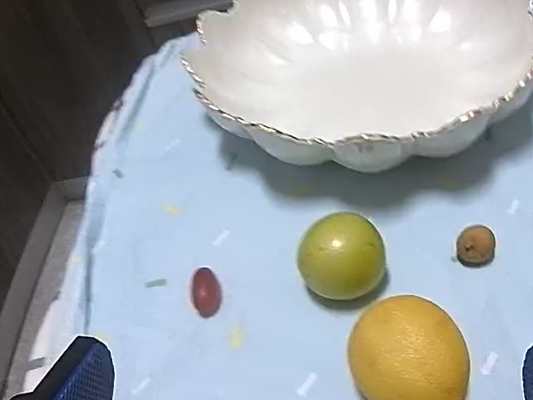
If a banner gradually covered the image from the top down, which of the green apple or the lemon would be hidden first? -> the green apple
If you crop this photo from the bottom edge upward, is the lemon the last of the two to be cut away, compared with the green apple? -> no
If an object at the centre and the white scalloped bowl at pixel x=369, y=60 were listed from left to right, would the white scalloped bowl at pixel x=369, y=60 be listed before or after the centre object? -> after
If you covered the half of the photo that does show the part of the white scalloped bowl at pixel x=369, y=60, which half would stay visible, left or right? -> left
